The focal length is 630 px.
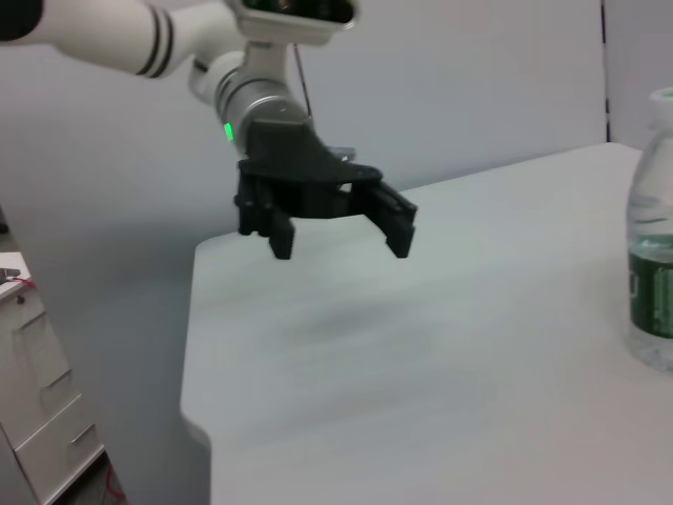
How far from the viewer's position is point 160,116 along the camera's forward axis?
805 millimetres

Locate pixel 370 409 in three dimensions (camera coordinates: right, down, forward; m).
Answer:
(0.019, 0.108, 0.444)

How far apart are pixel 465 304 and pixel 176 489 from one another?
686 mm

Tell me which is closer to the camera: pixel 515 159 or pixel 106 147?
pixel 106 147

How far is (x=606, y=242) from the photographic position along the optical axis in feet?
2.028

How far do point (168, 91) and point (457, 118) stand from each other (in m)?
0.382

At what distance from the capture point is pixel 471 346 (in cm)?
49.3

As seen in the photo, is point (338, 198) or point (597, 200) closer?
point (338, 198)

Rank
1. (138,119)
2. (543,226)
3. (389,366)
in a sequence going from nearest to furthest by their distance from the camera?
1. (389,366)
2. (543,226)
3. (138,119)

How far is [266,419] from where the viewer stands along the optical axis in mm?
458

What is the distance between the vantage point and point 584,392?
0.418m

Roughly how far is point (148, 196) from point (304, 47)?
28.0 cm

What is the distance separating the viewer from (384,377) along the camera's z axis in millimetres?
478

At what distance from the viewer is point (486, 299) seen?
558 mm

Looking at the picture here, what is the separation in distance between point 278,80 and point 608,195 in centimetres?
42.7

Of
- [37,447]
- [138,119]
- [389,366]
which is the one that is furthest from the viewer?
[37,447]

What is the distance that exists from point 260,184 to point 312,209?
3.7 cm

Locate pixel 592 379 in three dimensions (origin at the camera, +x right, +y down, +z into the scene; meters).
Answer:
(0.166, 0.084, 0.429)

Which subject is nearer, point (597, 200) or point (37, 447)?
point (597, 200)

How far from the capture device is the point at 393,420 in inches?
16.89

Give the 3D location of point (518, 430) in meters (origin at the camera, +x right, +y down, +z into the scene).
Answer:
(0.108, 0.109, 0.397)

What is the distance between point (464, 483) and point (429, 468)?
0.92 inches

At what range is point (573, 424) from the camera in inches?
15.45
